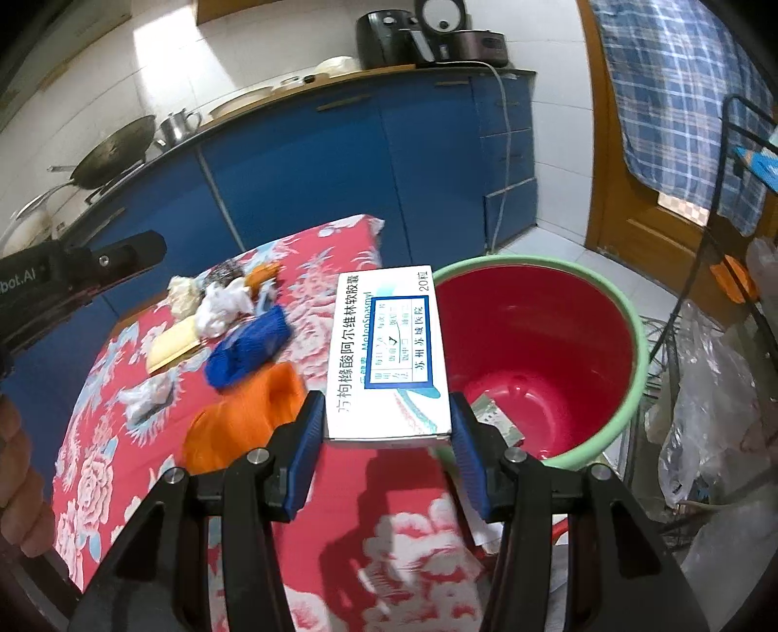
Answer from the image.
Q1. How much is the width of the white medicine box? Round it. Tell me briefly.
A1. Around 5 centimetres across.

Q2. Tell me the distance from the viewpoint to the white medicine box. Round it. Tell me briefly.
A2. It's 13 centimetres away.

